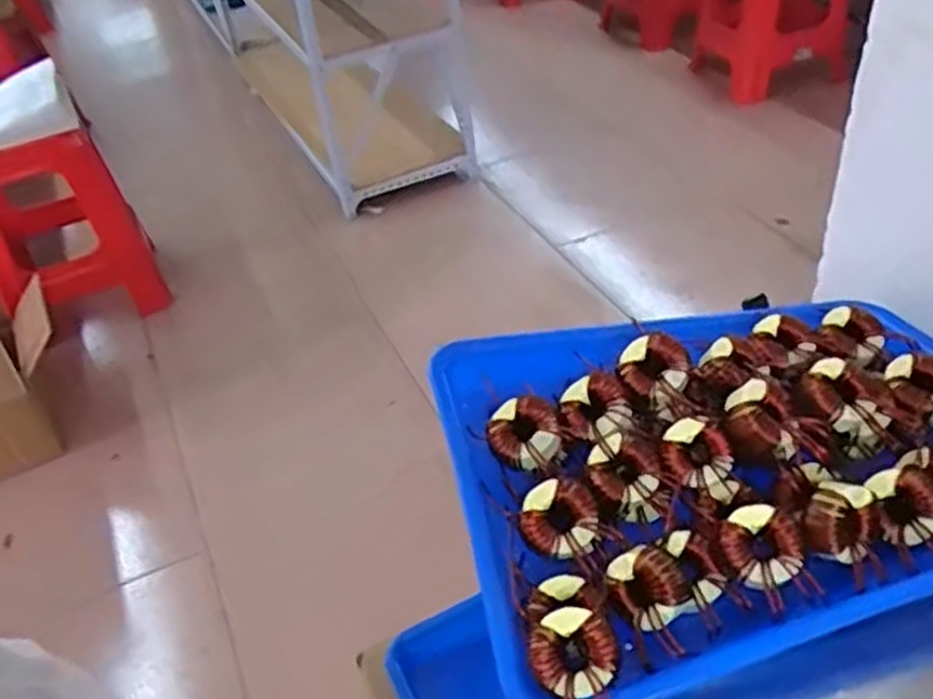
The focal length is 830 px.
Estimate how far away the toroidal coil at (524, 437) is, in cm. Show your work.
Edges: (485, 434), (563, 434)
Physical span ~ 4.4 cm
Span in the image = 563 - 485 = 78 px
Depth = focal length * physical span / span in the image = 830 * 4.4 / 78 = 46.8 cm
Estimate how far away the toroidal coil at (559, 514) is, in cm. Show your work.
Edges: (518, 519), (600, 520)
Physical span ~ 4.2 cm
Span in the image = sqrt((600 - 518)**2 + (520 - 519)**2) = 82 px
Depth = focal length * physical span / span in the image = 830 * 4.2 / 82 = 42.5 cm
